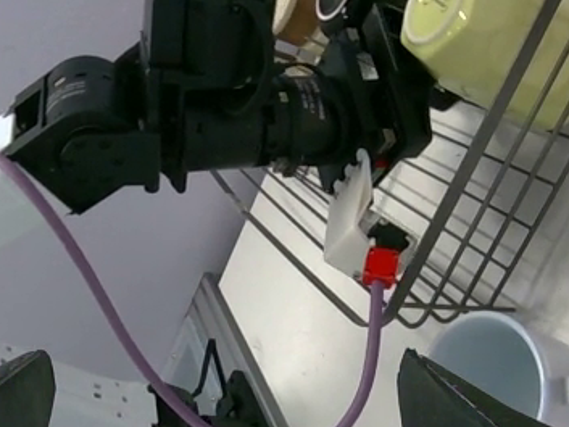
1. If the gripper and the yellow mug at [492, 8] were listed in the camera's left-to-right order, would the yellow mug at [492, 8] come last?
yes
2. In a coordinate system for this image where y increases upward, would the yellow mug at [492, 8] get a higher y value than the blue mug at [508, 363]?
yes
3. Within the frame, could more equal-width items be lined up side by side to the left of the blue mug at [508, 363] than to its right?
yes
